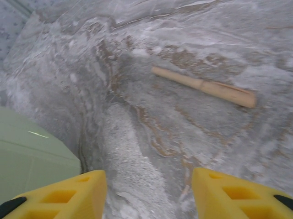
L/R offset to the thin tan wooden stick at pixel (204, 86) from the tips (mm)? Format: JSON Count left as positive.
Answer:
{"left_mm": -63}
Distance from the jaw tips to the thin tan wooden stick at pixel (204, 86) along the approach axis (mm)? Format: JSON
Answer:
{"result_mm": 123}
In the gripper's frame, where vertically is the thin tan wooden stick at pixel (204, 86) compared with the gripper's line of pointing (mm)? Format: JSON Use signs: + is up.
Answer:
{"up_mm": 9}
